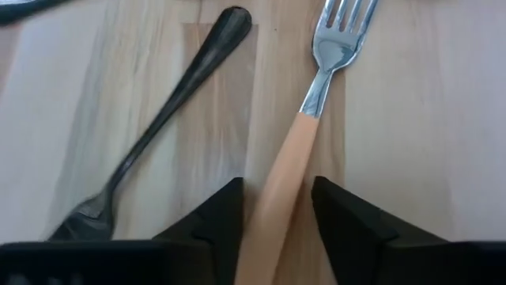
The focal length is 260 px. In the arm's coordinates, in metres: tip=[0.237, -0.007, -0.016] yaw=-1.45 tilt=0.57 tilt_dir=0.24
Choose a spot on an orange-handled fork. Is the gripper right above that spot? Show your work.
Orange-handled fork: at (288, 158)
Spot straight below the gripper: (279, 189)
Gap right in the image ~ 0.004 m
Gap up in the image ~ 0.012 m
Image right, in the arm's axes = (cos(yaw), sin(yaw)) = (cos(-1.45), sin(-1.45)) = (0.121, -0.993)
Image up, in the arm's axes = (-sin(yaw), cos(yaw)) = (0.993, 0.121)
Move = gap right * image right + gap up * image up = 0.004 * (0.121, -0.993) + 0.012 * (0.993, 0.121) = (0.012, -0.003) m
New position = tip + move = (0.237, -0.007) + (0.012, -0.003) = (0.249, -0.010) m
Distance to move = sqrt(0.012**2 + (-0.003)**2) = 0.012 m
Lined up (within 0.02 m)? 0.012 < 0.02, so yes
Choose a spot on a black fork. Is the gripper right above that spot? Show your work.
Black fork: at (165, 119)
Spot straight below the gripper: (279, 189)
Gap right in the image ~ -0.048 m
Gap up in the image ~ 0.030 m
Image right, in the arm's axes = (cos(yaw), sin(yaw)) = (cos(-1.45), sin(-1.45)) = (0.121, -0.993)
Image up, in the arm's axes = (-sin(yaw), cos(yaw)) = (0.993, 0.121)
Move = gap right * image right + gap up * image up = -0.048 * (0.121, -0.993) + 0.030 * (0.993, 0.121) = (0.024, 0.051) m
New position = tip + move = (0.237, -0.007) + (0.024, 0.051) = (0.261, 0.044) m
Distance to move = sqrt(0.024**2 + 0.051**2) = 0.056 m
Lined up (within 0.02 m)? 0.056 >= 0.02, so no
